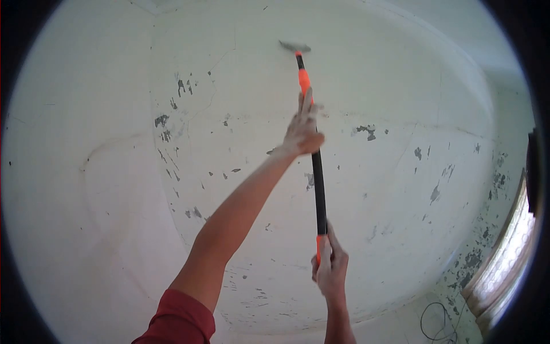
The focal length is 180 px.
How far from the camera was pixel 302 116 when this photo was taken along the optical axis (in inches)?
15.44

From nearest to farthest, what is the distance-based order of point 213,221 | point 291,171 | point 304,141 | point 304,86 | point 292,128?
point 213,221 → point 304,141 → point 292,128 → point 304,86 → point 291,171

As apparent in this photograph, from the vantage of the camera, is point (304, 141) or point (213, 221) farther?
point (304, 141)

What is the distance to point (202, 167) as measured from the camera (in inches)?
25.59

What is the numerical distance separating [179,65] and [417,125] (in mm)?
1047

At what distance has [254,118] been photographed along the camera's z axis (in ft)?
1.946

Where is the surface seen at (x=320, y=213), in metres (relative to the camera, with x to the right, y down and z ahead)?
(0.104, 0.086, 0.361)

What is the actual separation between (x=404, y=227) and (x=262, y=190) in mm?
961

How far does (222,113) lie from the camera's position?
0.584m

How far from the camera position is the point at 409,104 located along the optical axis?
0.568 metres

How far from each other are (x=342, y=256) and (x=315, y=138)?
250 millimetres

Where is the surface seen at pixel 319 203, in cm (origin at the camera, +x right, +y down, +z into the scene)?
(10.4, 6.6, 36.6)

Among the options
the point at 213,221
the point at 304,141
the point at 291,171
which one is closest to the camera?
the point at 213,221

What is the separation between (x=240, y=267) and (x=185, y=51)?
105.2 centimetres

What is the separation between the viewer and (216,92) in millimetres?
561

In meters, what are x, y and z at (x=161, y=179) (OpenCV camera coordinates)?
(-0.474, 0.028, 0.656)

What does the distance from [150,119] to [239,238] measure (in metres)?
0.614

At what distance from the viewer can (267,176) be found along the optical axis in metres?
0.331

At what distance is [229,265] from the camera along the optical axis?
0.863 meters

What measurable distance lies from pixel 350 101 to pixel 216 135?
50.9 centimetres

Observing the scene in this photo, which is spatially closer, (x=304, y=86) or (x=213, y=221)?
(x=213, y=221)

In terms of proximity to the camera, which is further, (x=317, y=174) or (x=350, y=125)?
(x=350, y=125)

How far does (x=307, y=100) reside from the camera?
41.0 centimetres
